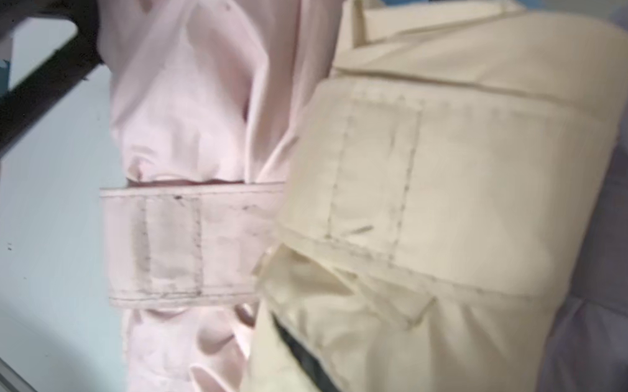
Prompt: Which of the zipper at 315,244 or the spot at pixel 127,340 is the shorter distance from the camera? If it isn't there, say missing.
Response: missing

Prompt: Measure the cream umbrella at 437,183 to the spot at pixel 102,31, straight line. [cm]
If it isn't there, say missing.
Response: That's roughly 10.3 cm.

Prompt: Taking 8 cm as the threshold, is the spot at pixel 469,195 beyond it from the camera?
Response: no

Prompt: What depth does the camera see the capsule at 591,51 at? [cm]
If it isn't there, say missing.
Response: missing

